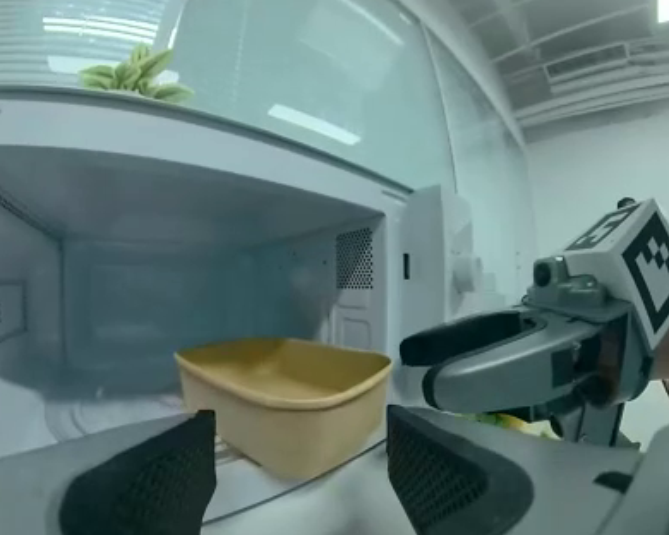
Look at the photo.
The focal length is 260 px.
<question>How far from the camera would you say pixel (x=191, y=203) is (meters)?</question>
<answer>Approx. 0.166 m</answer>
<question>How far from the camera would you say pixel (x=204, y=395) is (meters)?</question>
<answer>Approx. 0.142 m</answer>
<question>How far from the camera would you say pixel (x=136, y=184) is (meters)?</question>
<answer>Approx. 0.122 m</answer>
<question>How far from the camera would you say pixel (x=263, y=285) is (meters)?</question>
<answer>Approx. 0.373 m</answer>
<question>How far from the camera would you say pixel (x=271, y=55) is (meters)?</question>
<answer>Approx. 0.495 m</answer>
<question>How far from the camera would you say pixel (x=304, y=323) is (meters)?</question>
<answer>Approx. 0.295 m</answer>
